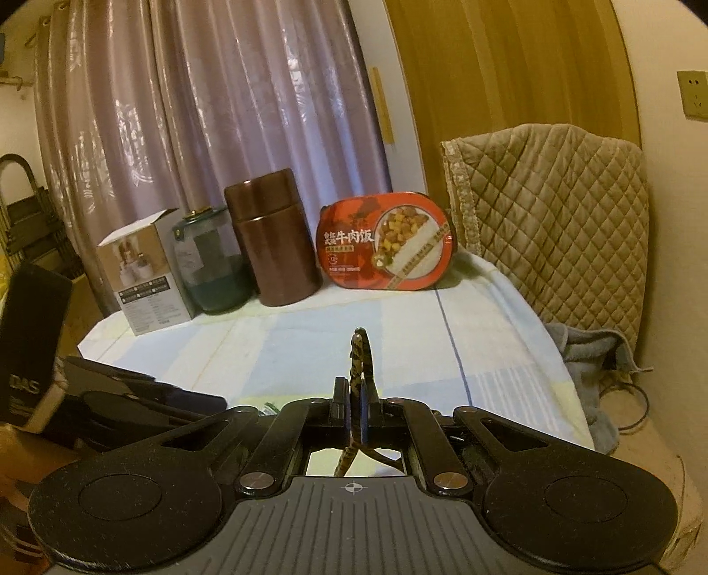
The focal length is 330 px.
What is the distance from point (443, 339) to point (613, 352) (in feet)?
1.478

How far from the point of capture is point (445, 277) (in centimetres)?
44.3

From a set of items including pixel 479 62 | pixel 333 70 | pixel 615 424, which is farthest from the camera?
pixel 333 70

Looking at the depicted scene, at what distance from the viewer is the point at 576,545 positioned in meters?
0.033

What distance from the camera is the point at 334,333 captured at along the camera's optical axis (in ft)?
1.284

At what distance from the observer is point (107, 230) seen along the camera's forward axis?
1.377m

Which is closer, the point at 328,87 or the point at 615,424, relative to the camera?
the point at 615,424

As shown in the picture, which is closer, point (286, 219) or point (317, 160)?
point (286, 219)

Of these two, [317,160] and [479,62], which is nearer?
[479,62]

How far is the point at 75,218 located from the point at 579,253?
2.227 meters

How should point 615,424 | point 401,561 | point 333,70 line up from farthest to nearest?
point 333,70
point 615,424
point 401,561

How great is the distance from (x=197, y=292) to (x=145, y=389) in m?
0.330

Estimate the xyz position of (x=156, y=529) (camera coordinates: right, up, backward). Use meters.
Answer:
(-0.032, -0.036, -0.038)

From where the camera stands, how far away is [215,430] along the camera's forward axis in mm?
78

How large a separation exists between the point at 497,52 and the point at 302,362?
0.564 m

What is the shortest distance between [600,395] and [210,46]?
1.808 metres

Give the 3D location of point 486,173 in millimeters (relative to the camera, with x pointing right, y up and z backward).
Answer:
(200, 198, -438)

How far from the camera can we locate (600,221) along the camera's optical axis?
1.458 feet

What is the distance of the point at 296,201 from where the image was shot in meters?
0.455

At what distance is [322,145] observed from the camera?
1.181m

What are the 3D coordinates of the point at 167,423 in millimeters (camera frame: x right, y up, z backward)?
(-94, -59, -141)

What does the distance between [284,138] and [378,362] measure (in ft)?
3.898

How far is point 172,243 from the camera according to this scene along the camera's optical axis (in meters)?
0.477
